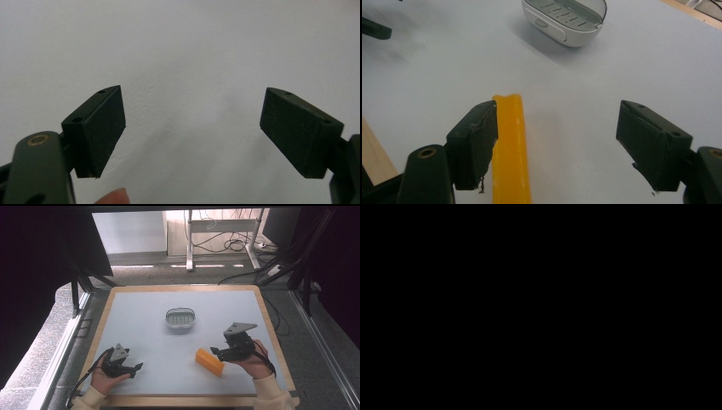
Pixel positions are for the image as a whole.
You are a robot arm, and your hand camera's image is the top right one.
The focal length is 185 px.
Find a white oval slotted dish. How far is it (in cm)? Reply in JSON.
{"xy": [566, 20], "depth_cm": 27.4}
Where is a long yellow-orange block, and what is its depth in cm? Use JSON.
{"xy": [508, 149], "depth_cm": 17.7}
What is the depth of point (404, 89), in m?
0.258
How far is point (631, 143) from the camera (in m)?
0.087
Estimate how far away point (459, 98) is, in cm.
25.4
